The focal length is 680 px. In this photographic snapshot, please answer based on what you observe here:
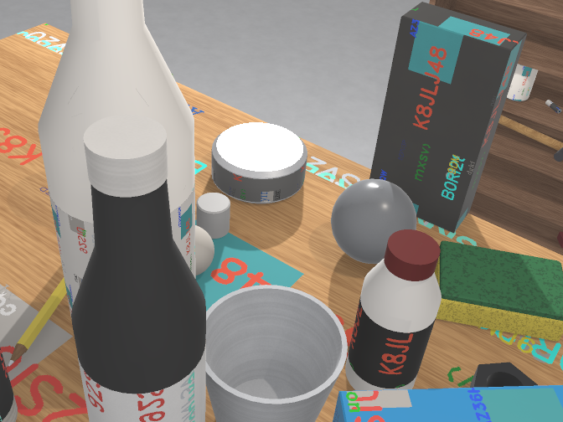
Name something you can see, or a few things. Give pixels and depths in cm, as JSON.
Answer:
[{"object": "sponge", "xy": [502, 290], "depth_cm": 49.2}, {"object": "cylinder", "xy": [214, 214], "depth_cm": 53.7}]

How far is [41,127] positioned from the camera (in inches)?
12.74

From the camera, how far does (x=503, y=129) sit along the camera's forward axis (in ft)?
6.544

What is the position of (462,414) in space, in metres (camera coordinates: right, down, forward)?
(0.088, 0.099, 0.332)

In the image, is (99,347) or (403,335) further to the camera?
(403,335)

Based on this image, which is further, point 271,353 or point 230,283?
point 230,283

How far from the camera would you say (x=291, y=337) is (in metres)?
0.426

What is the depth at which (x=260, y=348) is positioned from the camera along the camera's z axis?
434 millimetres

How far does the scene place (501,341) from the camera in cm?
49.3

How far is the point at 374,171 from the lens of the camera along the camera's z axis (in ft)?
1.953

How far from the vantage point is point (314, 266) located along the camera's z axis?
21.18 inches

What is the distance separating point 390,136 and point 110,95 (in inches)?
12.37

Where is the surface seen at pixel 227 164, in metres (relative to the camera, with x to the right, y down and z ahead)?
(-0.046, -0.040, 0.578)

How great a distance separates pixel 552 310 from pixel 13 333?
0.375 m

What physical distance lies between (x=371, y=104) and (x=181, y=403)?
240.4 centimetres

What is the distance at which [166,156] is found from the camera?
0.834 feet

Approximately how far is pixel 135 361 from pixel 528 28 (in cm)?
183.4

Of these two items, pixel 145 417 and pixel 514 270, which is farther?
pixel 514 270
